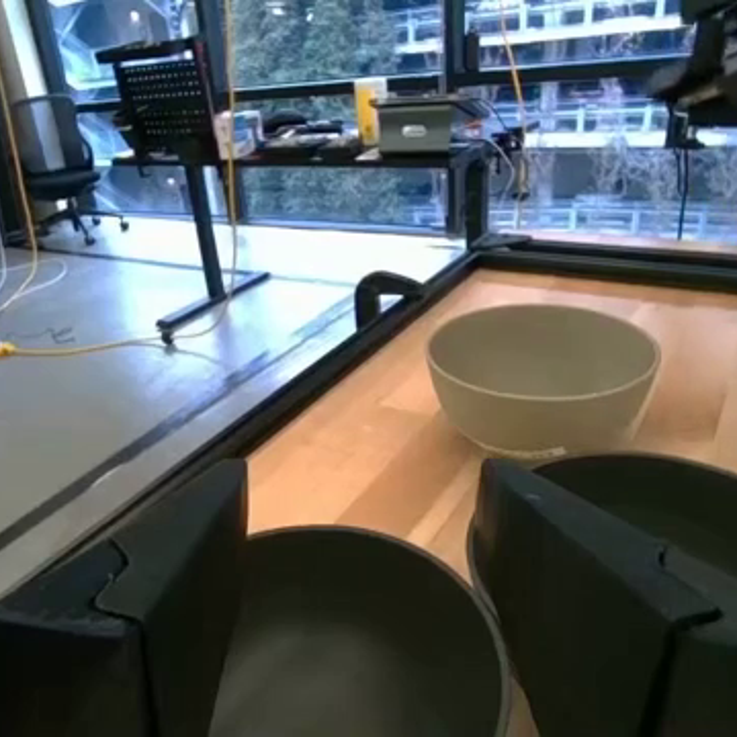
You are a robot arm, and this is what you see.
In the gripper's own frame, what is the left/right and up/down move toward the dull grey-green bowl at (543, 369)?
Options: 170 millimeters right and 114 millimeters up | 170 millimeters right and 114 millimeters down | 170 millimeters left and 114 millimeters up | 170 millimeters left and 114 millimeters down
170 millimeters right and 114 millimeters down

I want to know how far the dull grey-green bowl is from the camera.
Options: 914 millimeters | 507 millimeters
507 millimeters

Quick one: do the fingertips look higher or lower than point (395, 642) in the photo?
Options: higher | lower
higher

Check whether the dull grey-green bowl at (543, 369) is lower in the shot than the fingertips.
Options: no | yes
no

